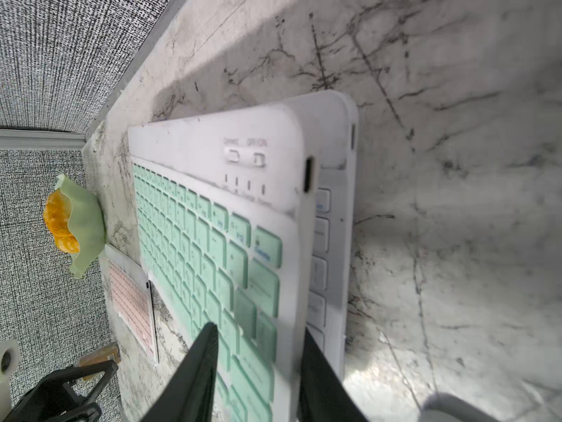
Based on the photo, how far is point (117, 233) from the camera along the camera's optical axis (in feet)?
1.43

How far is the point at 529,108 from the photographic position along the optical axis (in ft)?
0.27

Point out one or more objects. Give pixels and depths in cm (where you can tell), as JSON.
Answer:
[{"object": "mint keypad", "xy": [211, 238], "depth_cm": 11.0}, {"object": "white-keyed keypad", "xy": [322, 234]}]

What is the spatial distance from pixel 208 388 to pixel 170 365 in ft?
1.07

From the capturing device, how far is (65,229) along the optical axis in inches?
16.81

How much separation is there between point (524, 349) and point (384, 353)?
51 mm

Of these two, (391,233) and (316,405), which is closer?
(316,405)

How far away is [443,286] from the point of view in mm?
104

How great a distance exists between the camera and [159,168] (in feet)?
0.57

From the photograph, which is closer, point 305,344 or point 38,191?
point 305,344

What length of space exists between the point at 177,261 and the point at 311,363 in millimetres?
116

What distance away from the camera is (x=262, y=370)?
0.09m

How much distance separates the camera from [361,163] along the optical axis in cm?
11.7

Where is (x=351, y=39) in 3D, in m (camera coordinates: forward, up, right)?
(0.111, 0.074, 0.032)

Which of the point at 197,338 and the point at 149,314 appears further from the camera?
the point at 149,314

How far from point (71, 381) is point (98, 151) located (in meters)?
0.39

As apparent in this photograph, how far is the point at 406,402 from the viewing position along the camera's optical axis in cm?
12.1

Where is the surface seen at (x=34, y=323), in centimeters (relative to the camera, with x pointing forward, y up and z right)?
(56.2, -28.0, -65.4)
